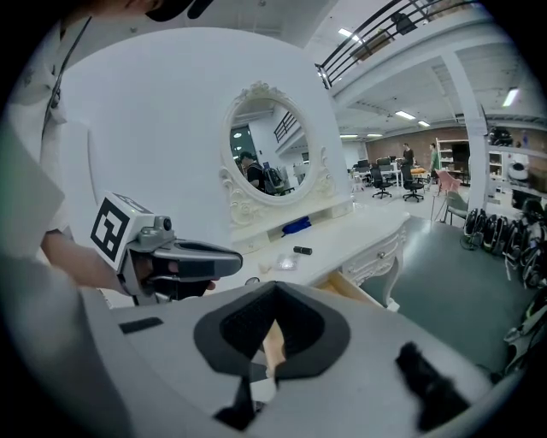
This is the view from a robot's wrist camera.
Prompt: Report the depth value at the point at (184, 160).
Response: 53.3 centimeters

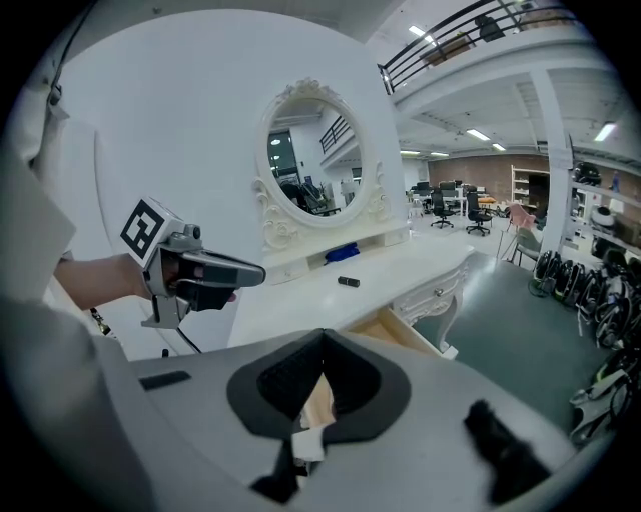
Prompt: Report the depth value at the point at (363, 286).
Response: 46.7 centimeters

